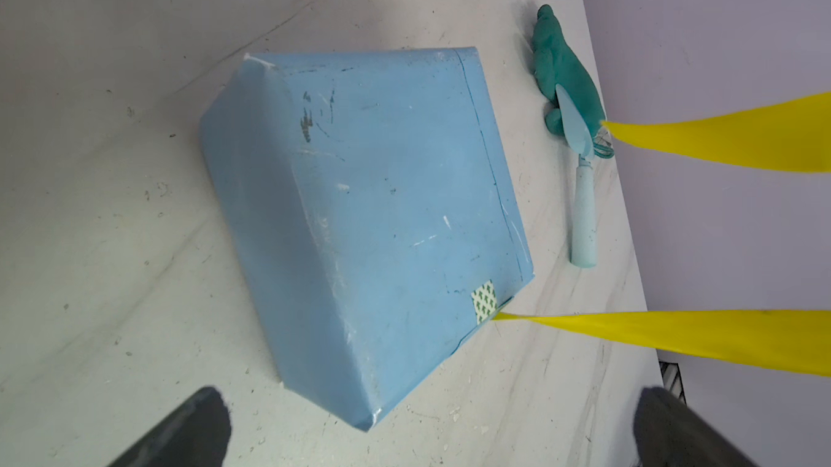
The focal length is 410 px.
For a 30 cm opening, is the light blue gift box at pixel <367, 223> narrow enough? Yes
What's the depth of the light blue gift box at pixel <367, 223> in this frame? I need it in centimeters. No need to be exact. 16 cm, roughly.
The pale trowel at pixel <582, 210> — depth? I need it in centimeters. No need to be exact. Somewhere near 45 cm.
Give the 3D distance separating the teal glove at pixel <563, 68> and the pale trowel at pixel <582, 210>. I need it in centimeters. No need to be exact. Looks like 16 cm.
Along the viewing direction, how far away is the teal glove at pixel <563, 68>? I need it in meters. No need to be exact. I'd estimate 0.50 m.
